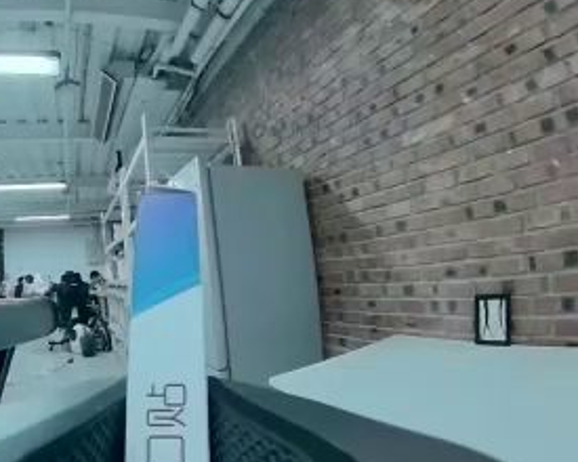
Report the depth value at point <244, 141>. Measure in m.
2.02
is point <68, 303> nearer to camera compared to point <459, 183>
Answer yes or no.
no
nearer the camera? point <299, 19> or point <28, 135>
point <299, 19>
